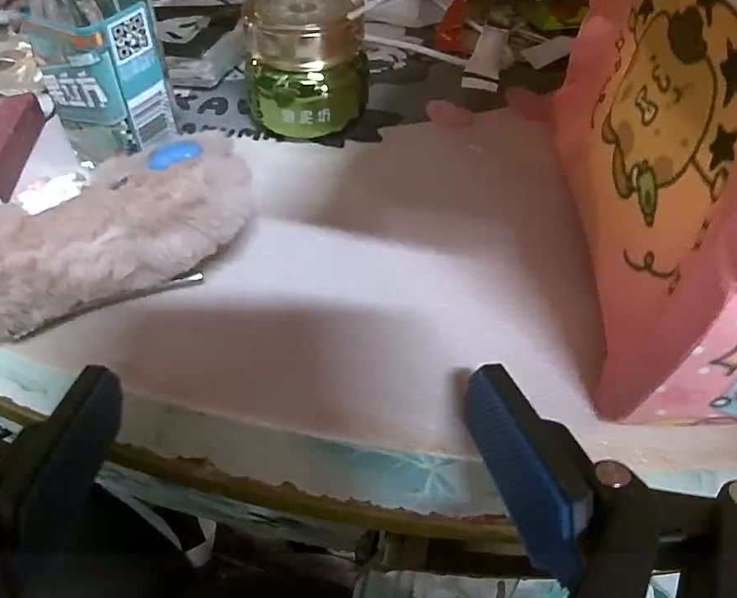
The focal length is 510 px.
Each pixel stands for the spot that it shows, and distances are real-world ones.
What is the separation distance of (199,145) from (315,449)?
0.082m

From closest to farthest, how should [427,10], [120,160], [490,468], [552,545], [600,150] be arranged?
[552,545] < [490,468] < [120,160] < [600,150] < [427,10]

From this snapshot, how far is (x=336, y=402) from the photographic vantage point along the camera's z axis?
12.9 cm

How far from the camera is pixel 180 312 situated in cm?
14.1

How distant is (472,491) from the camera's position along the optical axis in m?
0.118

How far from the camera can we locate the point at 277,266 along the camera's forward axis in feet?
0.498

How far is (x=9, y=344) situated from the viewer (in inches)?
5.10

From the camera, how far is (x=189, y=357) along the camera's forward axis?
0.437ft

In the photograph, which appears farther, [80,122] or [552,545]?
[80,122]

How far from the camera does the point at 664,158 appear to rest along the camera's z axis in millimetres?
114

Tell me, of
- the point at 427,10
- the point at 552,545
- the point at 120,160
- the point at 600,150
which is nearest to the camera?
the point at 552,545

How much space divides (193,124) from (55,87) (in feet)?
0.210

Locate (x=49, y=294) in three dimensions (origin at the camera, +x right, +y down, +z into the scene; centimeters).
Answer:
(-8.5, 0.1, 11.8)

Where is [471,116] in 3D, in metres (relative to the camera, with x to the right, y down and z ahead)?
(0.045, -0.074, 0.199)

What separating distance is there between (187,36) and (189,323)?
0.142 metres

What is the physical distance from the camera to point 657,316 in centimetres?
11.0

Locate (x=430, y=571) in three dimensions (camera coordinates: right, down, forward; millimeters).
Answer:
(20, 78, 130)

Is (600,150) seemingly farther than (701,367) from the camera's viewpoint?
Yes

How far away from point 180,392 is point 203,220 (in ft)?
0.153

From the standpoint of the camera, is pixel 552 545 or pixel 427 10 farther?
pixel 427 10

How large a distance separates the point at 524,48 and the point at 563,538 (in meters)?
0.233

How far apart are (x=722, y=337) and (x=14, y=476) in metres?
0.131

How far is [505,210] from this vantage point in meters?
0.169
